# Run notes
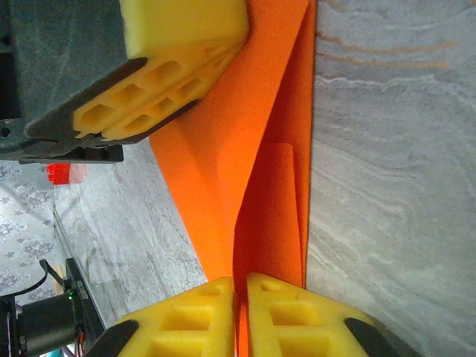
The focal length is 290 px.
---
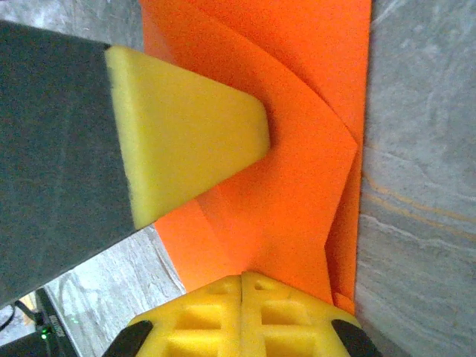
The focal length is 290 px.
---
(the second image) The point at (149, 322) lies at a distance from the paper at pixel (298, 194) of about 0.046 meters.
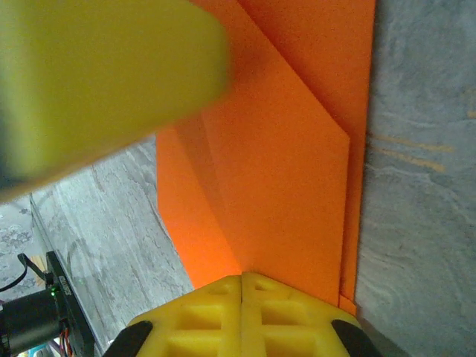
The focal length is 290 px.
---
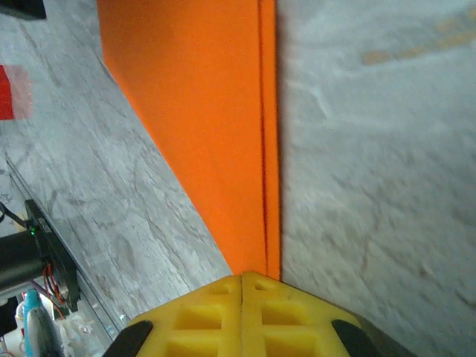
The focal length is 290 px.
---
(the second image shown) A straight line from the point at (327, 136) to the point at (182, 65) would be 0.064 meters long.
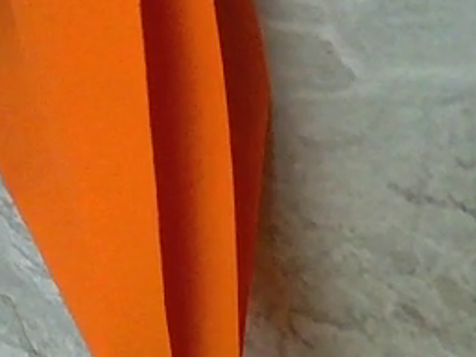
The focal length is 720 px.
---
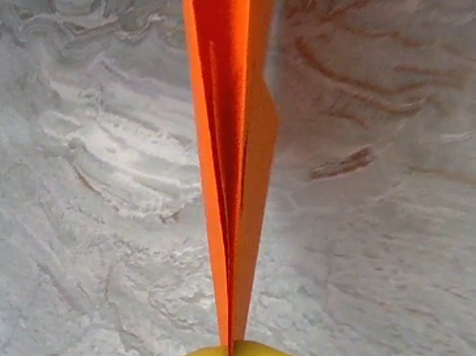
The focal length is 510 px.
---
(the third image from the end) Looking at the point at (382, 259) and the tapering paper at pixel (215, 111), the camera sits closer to the point at (382, 259).
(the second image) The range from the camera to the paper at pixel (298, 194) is 0.075 meters.
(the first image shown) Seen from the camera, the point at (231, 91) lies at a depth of 0.098 meters.
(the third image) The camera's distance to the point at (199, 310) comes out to 0.072 meters.
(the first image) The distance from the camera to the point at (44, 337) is 0.331 meters.
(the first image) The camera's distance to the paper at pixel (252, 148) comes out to 0.093 meters.
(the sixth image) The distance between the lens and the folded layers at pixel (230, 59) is 0.090 meters.
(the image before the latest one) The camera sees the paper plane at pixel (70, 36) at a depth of 0.104 meters.
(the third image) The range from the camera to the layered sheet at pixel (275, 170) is 0.079 meters.
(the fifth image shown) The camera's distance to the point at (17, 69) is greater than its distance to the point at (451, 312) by 0.042 meters.
